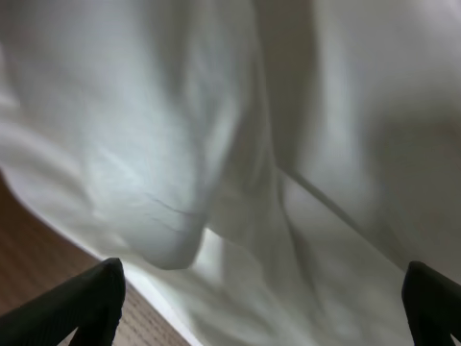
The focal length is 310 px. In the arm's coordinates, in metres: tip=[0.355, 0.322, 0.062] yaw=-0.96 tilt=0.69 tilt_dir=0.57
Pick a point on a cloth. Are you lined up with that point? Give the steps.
Cloth: pixel (138, 102)
Where the gripper would land if it went straight down: (259, 272)
Error right in the image ≈ -0.070 m
Error up in the image ≈ 0.093 m
Image right, in the arm's axes = (cos(yaw), sin(yaw)) = (cos(-0.96), sin(-0.96)) = (0.574, -0.819)
Image up, in the arm's axes = (-sin(yaw), cos(yaw)) = (0.819, 0.574)
Move = error right × image right + error up × image up = -0.070 × (0.574, -0.819) + 0.093 × (0.819, 0.574) = (0.036, 0.111) m
New position = tip + move = (0.355, 0.322) + (0.036, 0.111) = (0.391, 0.433) m
Distance to move = √(0.036² + 0.111²) = 0.117 m
Lined up (within 0.02 m)? 0.117 ≥ 0.02, so no
